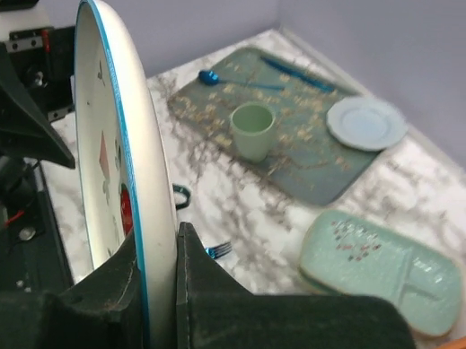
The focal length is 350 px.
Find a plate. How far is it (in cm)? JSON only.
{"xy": [364, 123], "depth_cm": 72.2}
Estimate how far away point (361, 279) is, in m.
0.53
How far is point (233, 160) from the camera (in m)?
0.73
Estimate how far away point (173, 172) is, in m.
0.73
